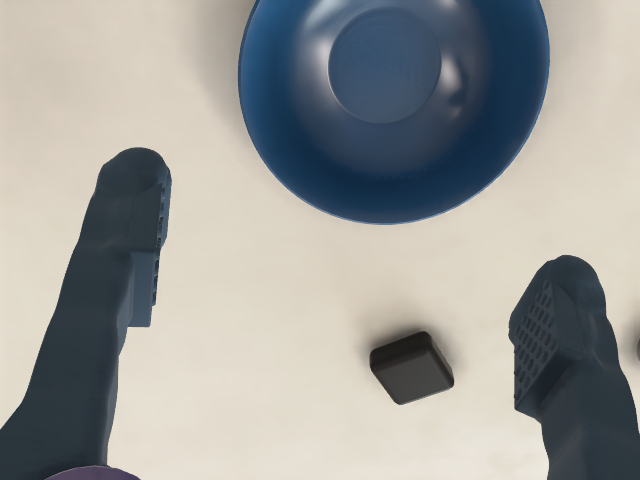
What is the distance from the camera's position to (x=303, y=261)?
0.294 metres

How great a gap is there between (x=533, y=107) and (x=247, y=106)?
114mm

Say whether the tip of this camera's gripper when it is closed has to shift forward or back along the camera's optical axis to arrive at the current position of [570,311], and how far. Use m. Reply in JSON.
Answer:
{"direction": "back", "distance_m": 0.022}

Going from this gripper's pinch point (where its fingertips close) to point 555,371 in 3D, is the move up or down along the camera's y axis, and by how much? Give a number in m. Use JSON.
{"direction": "down", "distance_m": 0.027}

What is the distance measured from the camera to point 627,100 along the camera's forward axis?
9.14 inches

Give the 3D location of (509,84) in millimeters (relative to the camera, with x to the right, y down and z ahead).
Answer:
(80, -66, 202)

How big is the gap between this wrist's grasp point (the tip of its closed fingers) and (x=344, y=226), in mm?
144

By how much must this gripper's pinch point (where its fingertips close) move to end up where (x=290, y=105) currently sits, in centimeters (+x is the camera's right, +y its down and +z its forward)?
(-2.3, -6.5, 9.0)

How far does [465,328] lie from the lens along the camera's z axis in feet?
1.028

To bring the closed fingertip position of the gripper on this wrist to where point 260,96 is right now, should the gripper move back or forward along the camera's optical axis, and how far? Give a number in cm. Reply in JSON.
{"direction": "forward", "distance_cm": 6.9}

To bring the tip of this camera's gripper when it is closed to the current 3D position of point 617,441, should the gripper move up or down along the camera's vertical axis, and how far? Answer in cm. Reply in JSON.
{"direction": "down", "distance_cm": 3.4}

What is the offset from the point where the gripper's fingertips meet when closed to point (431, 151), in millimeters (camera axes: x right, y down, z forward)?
(46, -45, 99)

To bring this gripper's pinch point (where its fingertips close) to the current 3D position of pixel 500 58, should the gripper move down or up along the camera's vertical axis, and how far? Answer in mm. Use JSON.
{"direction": "up", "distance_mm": 79}

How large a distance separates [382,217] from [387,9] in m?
0.092

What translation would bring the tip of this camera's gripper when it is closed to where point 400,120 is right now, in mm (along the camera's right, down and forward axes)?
(31, -60, 102)

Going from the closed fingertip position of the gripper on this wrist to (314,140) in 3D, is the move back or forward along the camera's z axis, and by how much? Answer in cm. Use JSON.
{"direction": "forward", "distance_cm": 9.9}

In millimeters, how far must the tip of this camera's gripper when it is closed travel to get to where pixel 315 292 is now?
174

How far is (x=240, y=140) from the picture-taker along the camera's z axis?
25.6 cm

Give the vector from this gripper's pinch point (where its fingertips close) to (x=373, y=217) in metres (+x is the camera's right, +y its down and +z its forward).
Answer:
(0.016, -0.012, 0.084)
